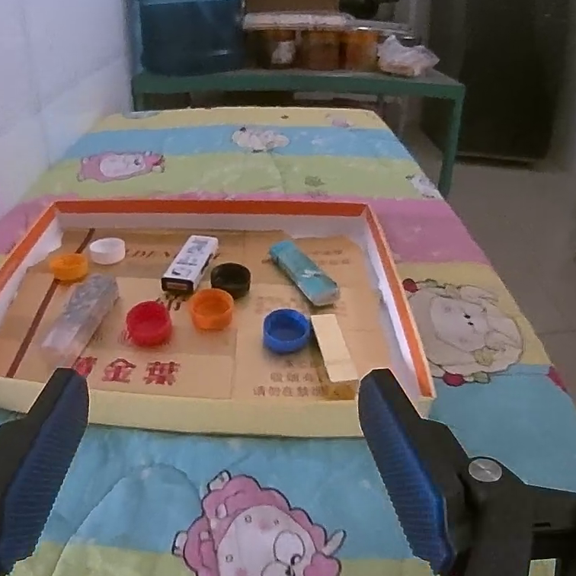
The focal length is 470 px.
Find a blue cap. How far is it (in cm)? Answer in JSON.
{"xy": [288, 329], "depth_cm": 31.3}
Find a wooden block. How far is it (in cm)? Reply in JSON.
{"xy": [339, 363], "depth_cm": 26.9}
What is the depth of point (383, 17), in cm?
197.7
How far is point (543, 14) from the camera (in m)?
1.568
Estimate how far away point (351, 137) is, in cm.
67.8
